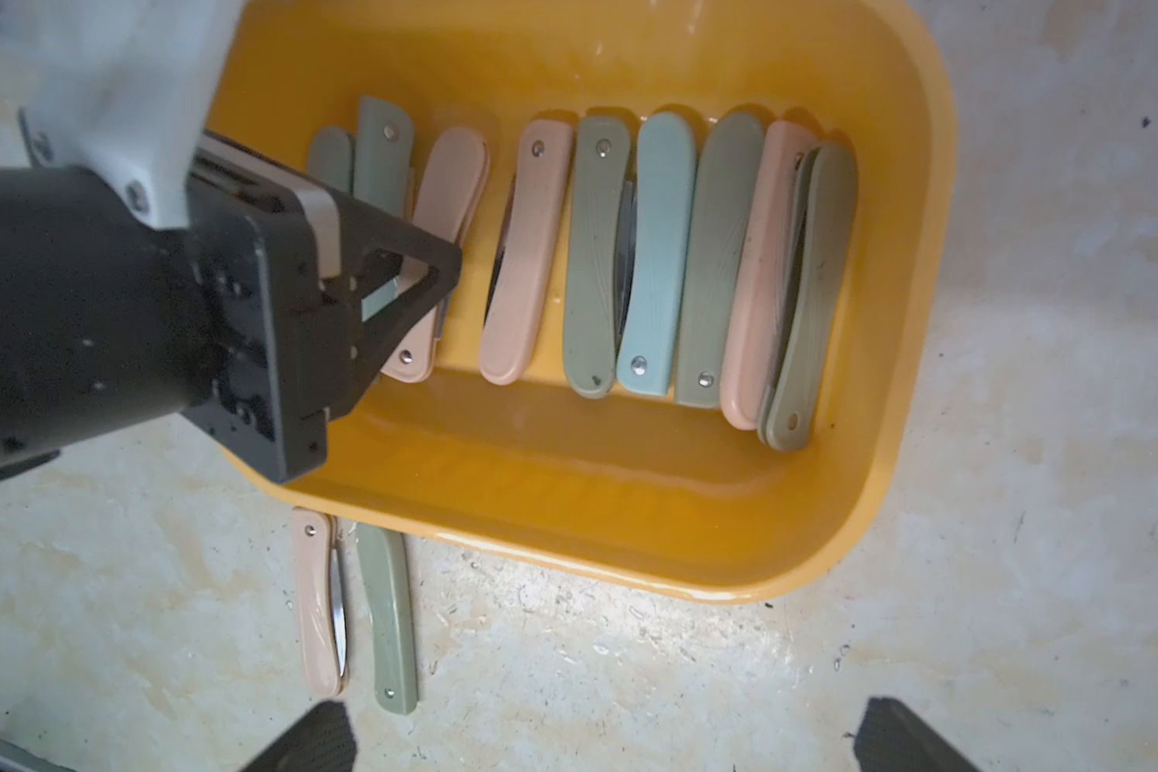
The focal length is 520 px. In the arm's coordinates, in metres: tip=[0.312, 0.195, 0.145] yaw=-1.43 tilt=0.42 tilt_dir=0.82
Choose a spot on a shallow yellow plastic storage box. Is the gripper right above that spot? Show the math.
Shallow yellow plastic storage box: at (623, 489)
Where the gripper would land: (694, 494)
Offset right in the image: about -0.028 m
Offset up in the image: about -0.001 m
Image right, in the arm's axes = (cos(yaw), sin(yaw)) = (cos(-1.43), sin(-1.43)) = (0.140, -0.990)
Image up, in the arm's axes = (-sin(yaw), cos(yaw)) = (0.990, 0.140)
Move = offset right * image right + offset up * image up = -0.028 * (0.140, -0.990) + (-0.001) * (0.990, 0.140) = (-0.005, 0.028) m
Target = tip + move = (0.312, 0.195) + (-0.005, 0.028) = (0.307, 0.223) m
Length of the move = sqrt((-0.005)^2 + 0.028^2) = 0.028 m
Lined up (within 0.02 m)? 0.028 >= 0.02, so no
